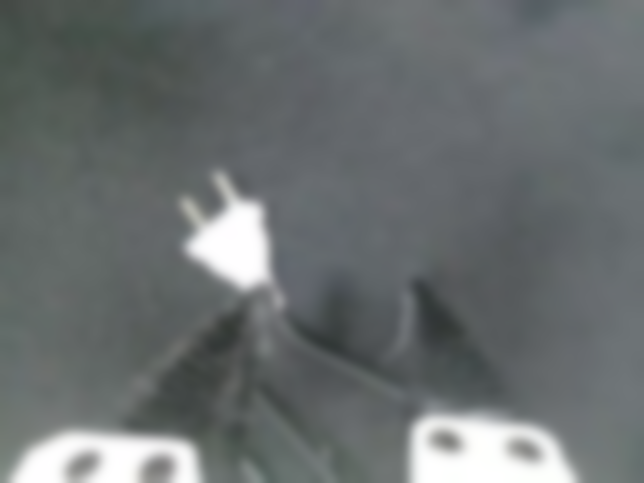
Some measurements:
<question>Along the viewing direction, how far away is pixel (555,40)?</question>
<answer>14.0 centimeters</answer>
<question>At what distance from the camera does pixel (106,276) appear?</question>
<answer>16.1 centimeters</answer>
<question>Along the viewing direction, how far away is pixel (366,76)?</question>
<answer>14.0 centimeters</answer>
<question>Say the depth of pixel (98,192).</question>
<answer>14.9 centimeters</answer>
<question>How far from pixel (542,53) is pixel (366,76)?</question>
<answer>5.5 centimeters</answer>
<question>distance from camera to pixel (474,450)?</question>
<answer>7.4 centimeters</answer>
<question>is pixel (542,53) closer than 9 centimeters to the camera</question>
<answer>no</answer>
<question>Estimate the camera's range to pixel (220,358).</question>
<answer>9.7 centimeters</answer>
